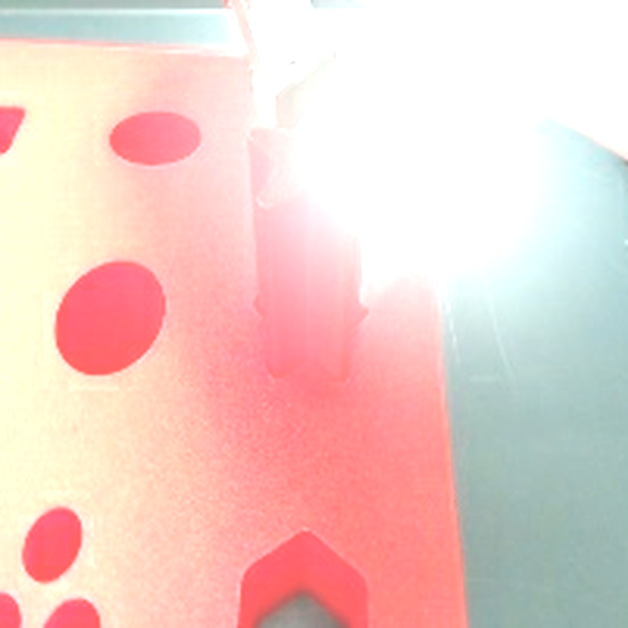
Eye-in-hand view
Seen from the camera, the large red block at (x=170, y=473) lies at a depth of 5.3 inches.
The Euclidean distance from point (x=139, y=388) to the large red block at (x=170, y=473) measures 0.9 inches.
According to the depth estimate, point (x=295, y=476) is 5.4 inches from the camera.
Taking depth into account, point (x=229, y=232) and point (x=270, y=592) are 3.7 inches apart.
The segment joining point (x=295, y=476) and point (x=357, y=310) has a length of 1.6 inches.
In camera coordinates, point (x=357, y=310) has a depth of 5.6 inches.
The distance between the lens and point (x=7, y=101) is 8.1 inches.
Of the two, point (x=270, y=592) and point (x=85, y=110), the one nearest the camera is point (x=270, y=592).
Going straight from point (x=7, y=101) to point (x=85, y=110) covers 1.3 inches.
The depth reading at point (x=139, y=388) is 5.8 inches.
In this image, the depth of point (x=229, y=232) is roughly 7.1 inches.
